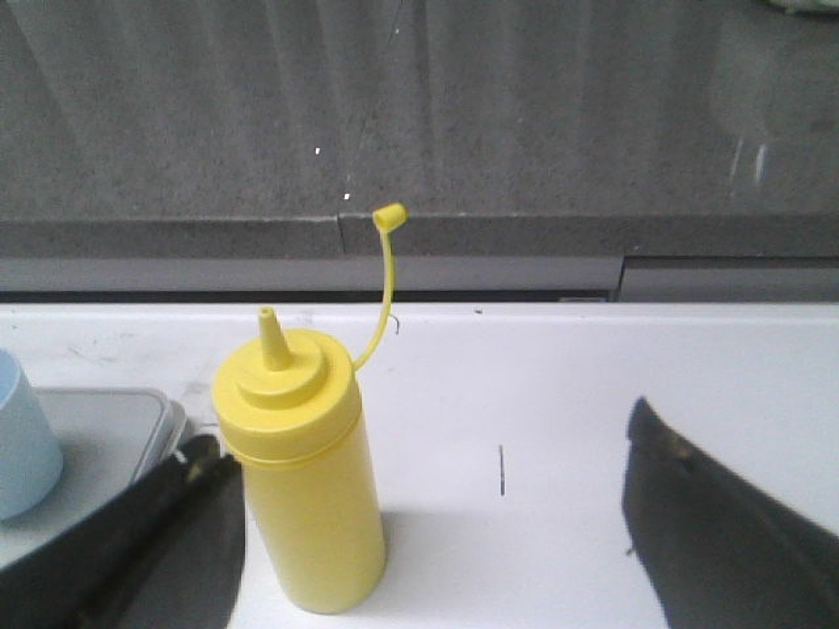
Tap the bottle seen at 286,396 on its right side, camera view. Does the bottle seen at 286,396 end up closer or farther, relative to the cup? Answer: closer
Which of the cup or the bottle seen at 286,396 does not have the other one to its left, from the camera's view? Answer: the cup
